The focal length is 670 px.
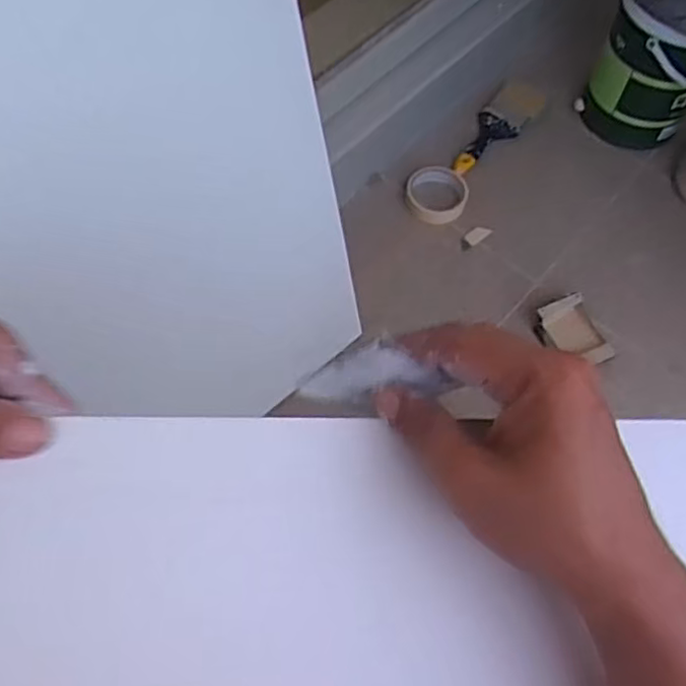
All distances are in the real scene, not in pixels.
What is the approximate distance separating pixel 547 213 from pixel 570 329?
0.23 m

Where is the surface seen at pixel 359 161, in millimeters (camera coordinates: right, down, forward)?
(25, -270, 1006)

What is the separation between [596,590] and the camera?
25.5cm

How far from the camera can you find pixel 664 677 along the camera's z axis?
25.2 cm

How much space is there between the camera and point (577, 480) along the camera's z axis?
254mm

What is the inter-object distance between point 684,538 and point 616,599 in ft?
0.80

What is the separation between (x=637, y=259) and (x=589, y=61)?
1.111ft

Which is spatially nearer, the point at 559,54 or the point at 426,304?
the point at 426,304

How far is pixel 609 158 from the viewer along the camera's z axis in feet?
3.49

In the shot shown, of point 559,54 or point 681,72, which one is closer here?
point 681,72

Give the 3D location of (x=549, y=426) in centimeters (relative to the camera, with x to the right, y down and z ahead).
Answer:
(7.9, 3.2, 25.9)

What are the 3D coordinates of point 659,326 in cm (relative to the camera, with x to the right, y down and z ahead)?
(45.4, -2.4, 97.0)

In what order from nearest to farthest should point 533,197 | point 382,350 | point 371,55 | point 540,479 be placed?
1. point 540,479
2. point 382,350
3. point 371,55
4. point 533,197

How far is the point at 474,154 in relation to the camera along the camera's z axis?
1067 millimetres

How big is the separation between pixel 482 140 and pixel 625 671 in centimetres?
93.4

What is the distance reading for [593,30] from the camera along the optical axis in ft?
3.45

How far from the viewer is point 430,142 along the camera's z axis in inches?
42.75

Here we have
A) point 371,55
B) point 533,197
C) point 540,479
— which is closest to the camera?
point 540,479

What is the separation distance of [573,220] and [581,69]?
266 mm

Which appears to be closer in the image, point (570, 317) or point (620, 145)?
point (570, 317)

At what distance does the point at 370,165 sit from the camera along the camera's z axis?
1.04 meters

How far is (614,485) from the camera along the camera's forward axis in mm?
265

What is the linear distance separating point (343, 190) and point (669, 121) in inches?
21.02
